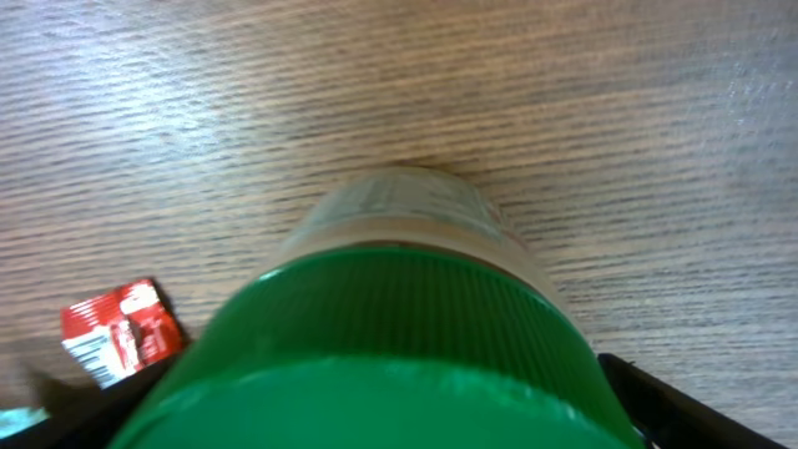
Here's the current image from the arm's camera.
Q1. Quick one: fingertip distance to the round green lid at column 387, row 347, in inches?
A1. Looks like 1.9 in.

